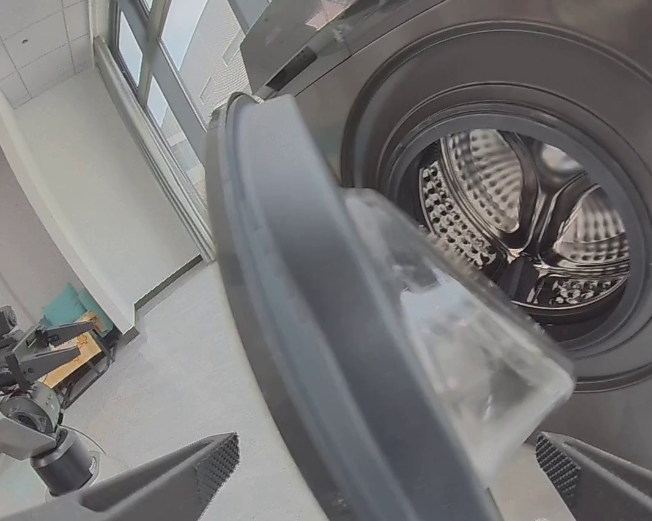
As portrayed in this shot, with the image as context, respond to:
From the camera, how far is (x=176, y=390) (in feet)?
4.782

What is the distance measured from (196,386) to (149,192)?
2726mm

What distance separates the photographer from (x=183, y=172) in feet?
10.934

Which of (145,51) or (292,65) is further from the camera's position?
(145,51)

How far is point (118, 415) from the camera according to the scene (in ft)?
5.144

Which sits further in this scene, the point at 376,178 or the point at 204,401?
the point at 204,401

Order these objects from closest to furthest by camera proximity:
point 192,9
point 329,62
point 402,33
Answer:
point 402,33 → point 329,62 → point 192,9

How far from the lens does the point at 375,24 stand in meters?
0.249

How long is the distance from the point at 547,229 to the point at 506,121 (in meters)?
0.395

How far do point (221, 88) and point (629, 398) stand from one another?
2.410 m

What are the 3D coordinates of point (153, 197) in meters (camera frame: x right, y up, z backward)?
(-1.919, 0.701, -3.368)

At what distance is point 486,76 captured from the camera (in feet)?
0.704

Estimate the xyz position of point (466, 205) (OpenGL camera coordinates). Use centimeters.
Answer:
(28.5, 11.6, -60.7)

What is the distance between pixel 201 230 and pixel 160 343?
156.1cm

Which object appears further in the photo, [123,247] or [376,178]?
[123,247]

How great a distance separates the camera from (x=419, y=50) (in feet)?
0.788

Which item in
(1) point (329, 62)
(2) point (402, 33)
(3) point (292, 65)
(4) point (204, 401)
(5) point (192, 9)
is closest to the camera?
(2) point (402, 33)

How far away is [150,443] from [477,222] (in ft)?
4.901

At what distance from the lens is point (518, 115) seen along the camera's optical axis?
21.6 centimetres

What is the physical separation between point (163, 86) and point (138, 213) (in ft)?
4.882

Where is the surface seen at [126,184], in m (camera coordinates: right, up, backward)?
(-2.181, 0.834, -3.215)

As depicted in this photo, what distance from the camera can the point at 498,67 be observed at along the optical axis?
0.202 m

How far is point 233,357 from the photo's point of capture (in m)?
1.445
